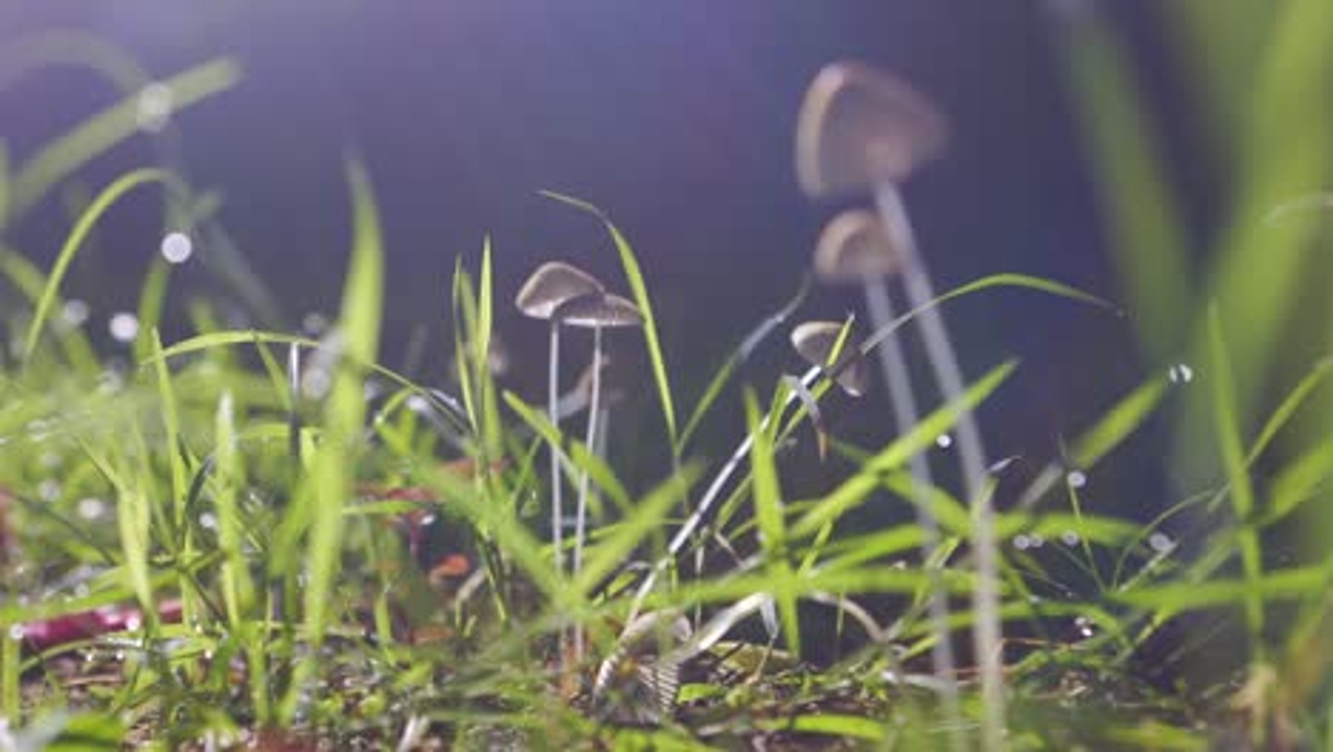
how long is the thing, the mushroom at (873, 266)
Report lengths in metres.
That's around 0.050 m.
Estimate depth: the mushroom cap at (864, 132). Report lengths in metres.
It's about 0.220 m away.
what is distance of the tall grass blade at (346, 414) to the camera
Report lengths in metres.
I'd estimate 0.228 m.
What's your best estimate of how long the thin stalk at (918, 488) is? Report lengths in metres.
Maybe 0.052 m.
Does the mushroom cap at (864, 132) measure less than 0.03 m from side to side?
Yes.
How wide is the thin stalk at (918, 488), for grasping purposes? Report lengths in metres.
About 0.002 m.
